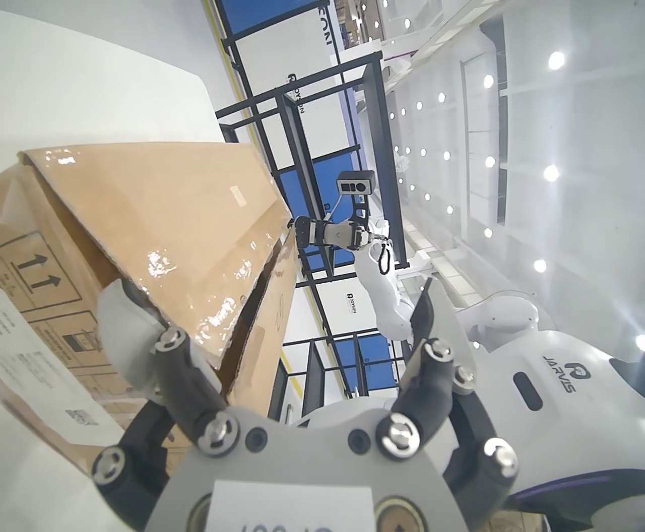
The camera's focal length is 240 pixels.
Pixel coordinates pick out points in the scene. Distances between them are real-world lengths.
The distance of point <92, 278> from point <231, 53> is about 321 centimetres.
The distance between the lens and point <297, 350> is 260 centimetres.
Compared with point <92, 278>, point <231, 53> is farther from the lens by 224 centimetres.
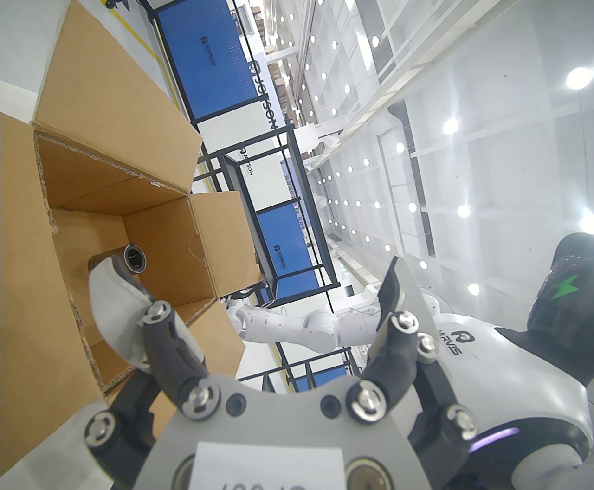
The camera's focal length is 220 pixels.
The distance of point <429, 203> from point <189, 458> is about 576 centimetres.
The distance between the lens and point <429, 203> is 474 centimetres.
Compared with point <189, 458>, point <73, 31> is farther from the lens by 11 centimetres.
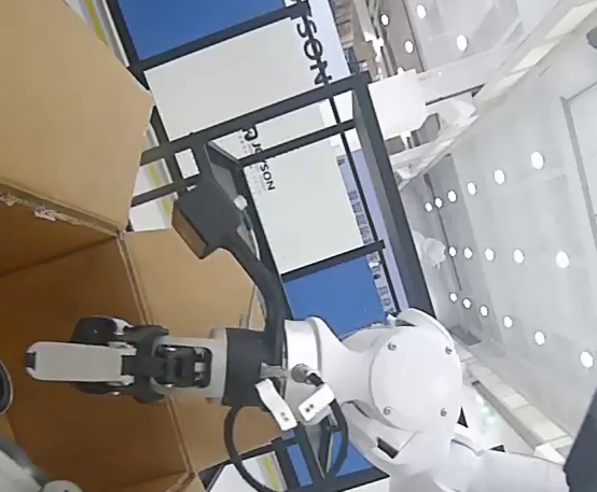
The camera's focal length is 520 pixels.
The distance of point <432, 20> from point <70, 68> is about 761 centimetres.
The distance between the lens and point <124, 83> is 44 centimetres.
Compared with point <411, 239>, point <457, 37> is farther from the lens by 582 centimetres.
